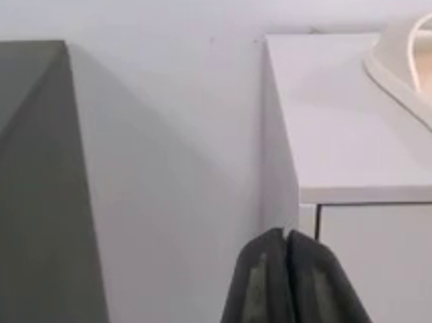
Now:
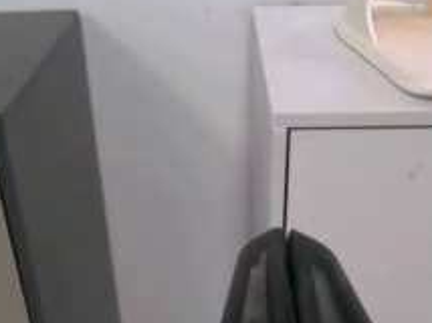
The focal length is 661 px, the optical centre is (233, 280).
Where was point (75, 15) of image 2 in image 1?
[62, 46]
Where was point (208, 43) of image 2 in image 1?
[217, 76]
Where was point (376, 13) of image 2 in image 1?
[416, 49]
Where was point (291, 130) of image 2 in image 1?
[322, 206]
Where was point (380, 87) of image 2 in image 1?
[429, 148]
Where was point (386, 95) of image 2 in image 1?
out of view
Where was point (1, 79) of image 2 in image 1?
out of view
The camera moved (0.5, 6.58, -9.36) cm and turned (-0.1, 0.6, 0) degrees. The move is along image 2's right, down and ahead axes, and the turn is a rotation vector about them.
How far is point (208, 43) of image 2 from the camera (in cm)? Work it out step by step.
Same point in image 1: (217, 76)
Lens distortion: small
Corrected for the turn = (217, 76) rotated by (0.1, -0.6, 0) degrees = (210, 75)
Disparity in y = 75 - 43 = 32 px
Pixels from centre = 75 - 280 = -205 px
Depth = (focal length * move down - pixels from centre * move ahead) / disparity = (661 * 6.58 - (-205) * (-9.36)) / 32 = (4349.38 - 1918.8) / 32 = 2430.58 / 32 = 76.0 cm
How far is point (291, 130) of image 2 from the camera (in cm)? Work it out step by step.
Same point in image 1: (322, 206)
Lens distortion: small
Corrected for the turn = (322, 206) rotated by (0.1, -0.6, 0) degrees = (315, 205)
Disparity in y = 205 - 130 = 75 px
Pixels from centre = 205 - 280 = -75 px
Depth = (focal length * move down - pixels from centre * move ahead) / disparity = (661 * 6.58 - (-75) * (-9.36)) / 75 = (4349.38 - 702) / 75 = 3647.38 / 75 = 48.6 cm
